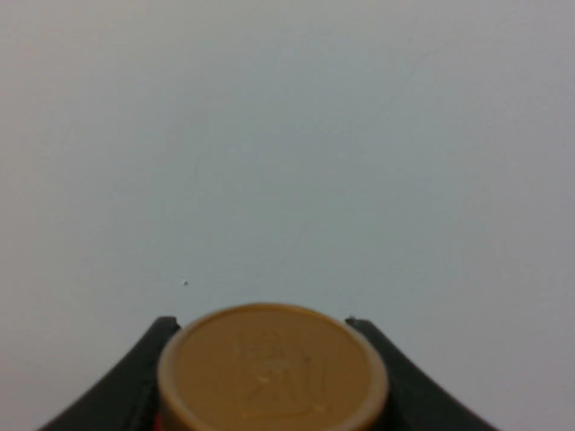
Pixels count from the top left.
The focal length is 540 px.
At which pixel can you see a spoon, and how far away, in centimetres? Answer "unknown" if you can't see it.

unknown

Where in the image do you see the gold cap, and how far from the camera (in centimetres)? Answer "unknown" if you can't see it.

x=273, y=368, 8.1 centimetres

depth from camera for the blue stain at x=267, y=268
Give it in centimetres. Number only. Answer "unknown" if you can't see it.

unknown

